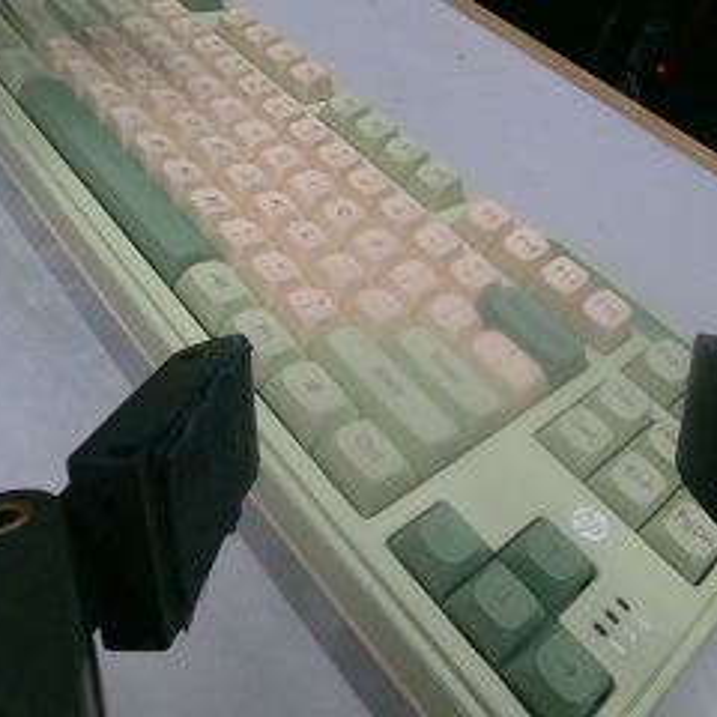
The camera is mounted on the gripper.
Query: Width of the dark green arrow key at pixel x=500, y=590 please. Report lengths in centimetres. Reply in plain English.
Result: The dark green arrow key at pixel x=500, y=590 is approximately 1.7 centimetres in width.
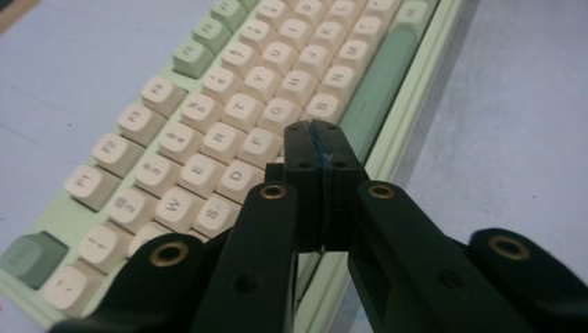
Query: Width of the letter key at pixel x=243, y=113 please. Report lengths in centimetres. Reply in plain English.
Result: The letter key at pixel x=243, y=113 is approximately 1.7 centimetres in width.
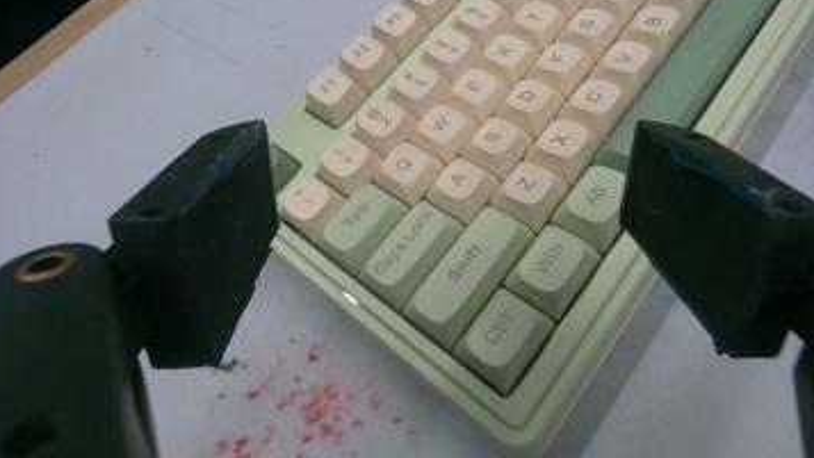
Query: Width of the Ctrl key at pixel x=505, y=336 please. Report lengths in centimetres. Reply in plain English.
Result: The Ctrl key at pixel x=505, y=336 is approximately 1.6 centimetres in width.
